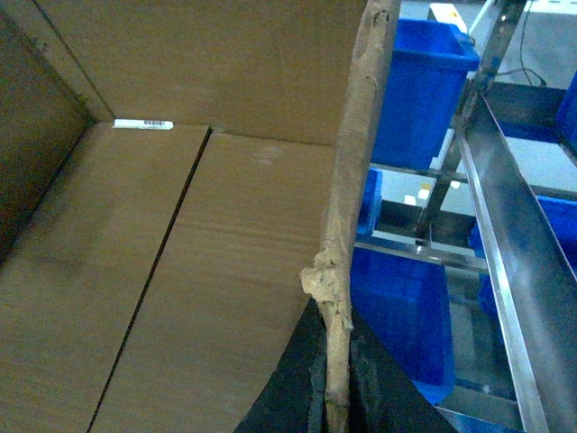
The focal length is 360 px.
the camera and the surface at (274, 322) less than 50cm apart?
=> Yes
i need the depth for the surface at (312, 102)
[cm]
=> 29.7cm
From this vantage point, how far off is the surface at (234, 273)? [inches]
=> 11.3in
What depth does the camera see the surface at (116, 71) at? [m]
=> 0.322m
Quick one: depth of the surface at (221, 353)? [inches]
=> 10.2in
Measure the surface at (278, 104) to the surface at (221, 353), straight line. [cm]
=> 20.5cm
